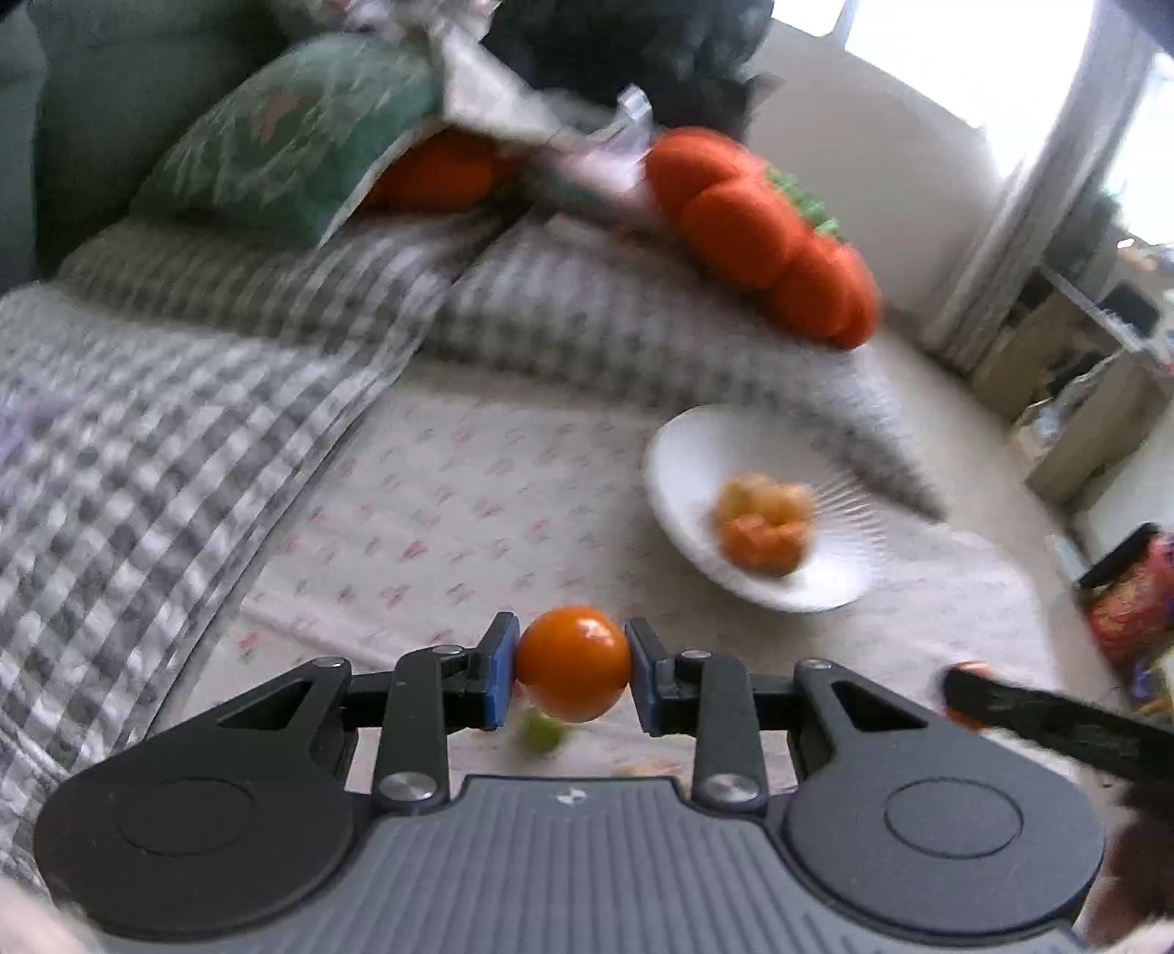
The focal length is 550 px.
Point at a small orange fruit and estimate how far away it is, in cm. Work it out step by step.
Position in the image: (572, 657)
Edges: (533, 621), (614, 703)
Span in pixels = √((614 − 533)² + (703 − 621)²) = 115 px
True span ≈ 2.9 cm
Depth = focal length × true span / span in pixels = 550 × 2.9 / 115 = 13.9 cm
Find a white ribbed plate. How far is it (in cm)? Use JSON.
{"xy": [703, 448], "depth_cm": 46.2}
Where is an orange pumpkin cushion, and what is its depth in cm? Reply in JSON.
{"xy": [739, 227], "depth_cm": 50.8}
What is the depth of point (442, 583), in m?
0.350
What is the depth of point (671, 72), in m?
0.865
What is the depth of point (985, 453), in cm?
160.4
